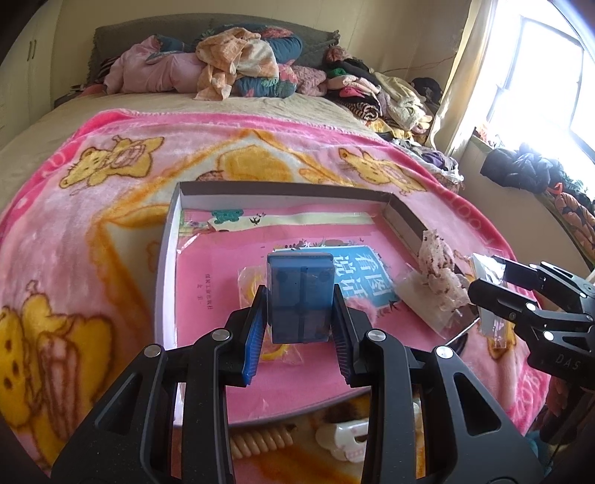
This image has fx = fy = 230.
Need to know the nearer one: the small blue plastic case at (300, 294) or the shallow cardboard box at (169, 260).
The small blue plastic case.
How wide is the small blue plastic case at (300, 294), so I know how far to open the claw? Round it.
3 cm.
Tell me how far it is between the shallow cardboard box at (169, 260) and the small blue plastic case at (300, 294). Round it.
13 cm.
